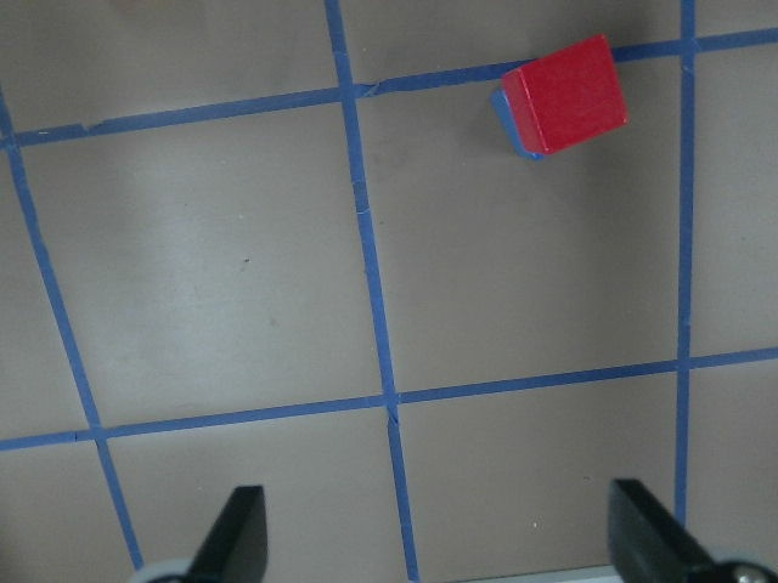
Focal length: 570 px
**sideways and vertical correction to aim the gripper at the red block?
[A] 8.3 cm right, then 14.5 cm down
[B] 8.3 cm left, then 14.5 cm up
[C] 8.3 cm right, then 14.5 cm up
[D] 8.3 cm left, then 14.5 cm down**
[C] 8.3 cm right, then 14.5 cm up

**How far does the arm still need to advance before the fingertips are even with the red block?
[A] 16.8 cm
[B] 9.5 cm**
[A] 16.8 cm

